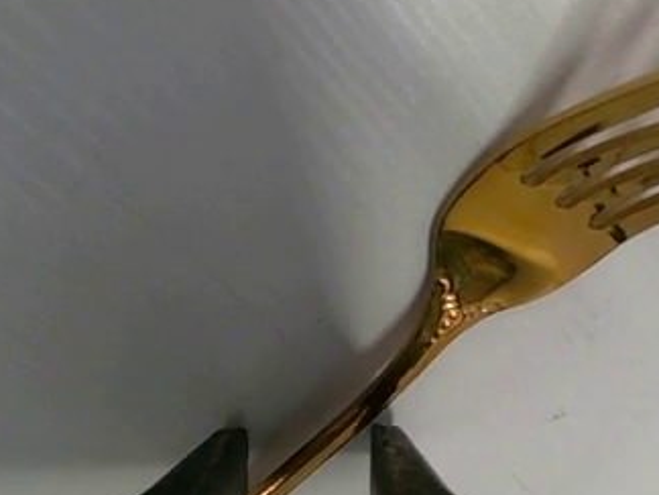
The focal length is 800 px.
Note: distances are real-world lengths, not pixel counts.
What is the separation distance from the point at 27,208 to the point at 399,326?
59 millimetres

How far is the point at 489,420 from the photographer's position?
0.481ft

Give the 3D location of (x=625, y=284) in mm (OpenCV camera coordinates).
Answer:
(47, 6, 128)

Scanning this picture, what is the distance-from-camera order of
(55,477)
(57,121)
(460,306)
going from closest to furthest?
(57,121) → (460,306) → (55,477)

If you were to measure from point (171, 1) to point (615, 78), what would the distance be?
56 millimetres

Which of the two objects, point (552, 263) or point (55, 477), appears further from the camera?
point (55, 477)

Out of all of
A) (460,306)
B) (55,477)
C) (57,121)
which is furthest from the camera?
(55,477)

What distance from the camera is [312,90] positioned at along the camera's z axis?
10.4 centimetres

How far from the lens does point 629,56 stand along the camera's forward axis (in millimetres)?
104

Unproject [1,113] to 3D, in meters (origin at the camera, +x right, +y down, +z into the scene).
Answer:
(-0.041, -0.017, 0.103)

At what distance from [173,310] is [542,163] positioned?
5.9 cm

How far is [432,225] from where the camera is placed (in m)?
0.118

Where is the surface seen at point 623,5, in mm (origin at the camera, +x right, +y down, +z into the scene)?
(36, -29, 100)

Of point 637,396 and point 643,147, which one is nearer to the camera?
point 643,147

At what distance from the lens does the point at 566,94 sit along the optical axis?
0.107 meters

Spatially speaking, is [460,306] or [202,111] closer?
[202,111]

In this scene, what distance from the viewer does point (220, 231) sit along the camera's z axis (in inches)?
4.57

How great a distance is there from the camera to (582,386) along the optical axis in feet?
0.468

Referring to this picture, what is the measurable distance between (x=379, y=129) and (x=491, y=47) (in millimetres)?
17

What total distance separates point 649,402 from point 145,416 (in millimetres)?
93

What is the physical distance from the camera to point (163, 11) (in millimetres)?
97

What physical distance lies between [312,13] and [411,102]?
0.057 feet

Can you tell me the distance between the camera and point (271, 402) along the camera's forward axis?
0.139 m
